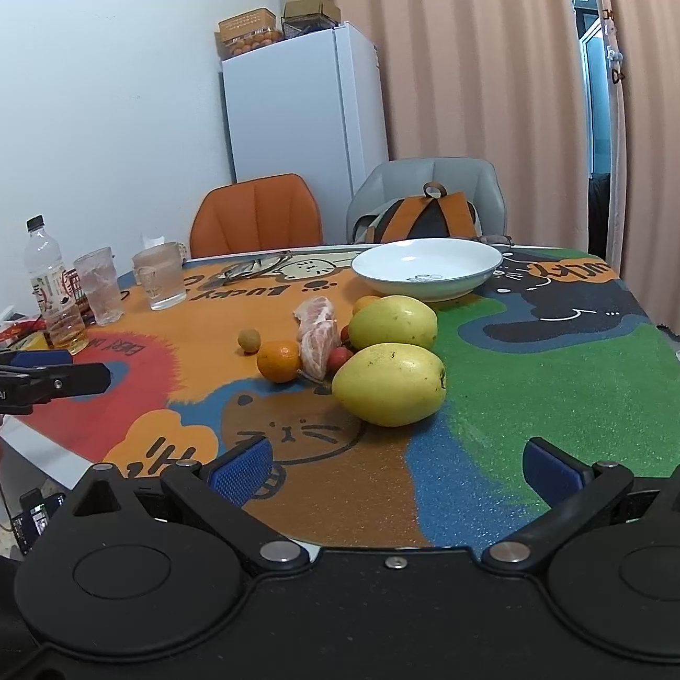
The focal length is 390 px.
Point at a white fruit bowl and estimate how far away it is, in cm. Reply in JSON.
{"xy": [447, 263], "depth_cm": 57.0}
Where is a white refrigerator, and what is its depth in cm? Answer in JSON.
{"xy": [305, 98], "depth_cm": 115.8}
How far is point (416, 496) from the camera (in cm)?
22.4
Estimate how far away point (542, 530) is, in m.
0.062
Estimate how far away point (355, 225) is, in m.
1.075
